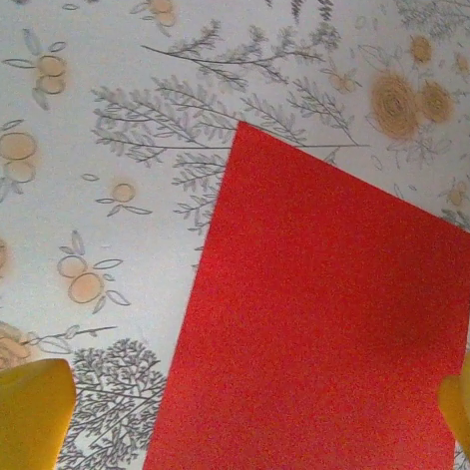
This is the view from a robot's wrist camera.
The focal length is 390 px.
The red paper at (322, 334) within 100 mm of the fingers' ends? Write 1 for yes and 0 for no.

0

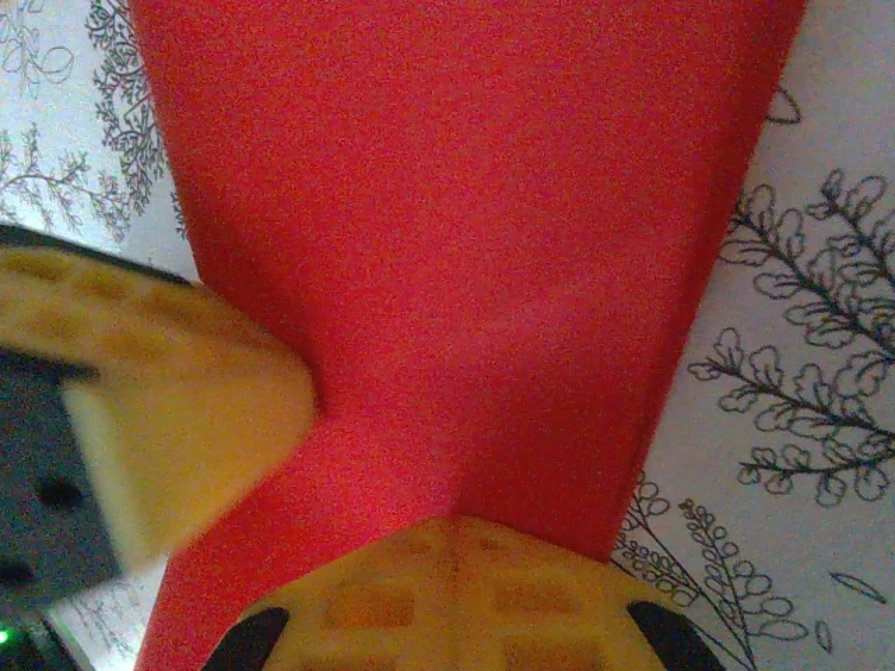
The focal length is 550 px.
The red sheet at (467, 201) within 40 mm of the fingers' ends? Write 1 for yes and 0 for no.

0

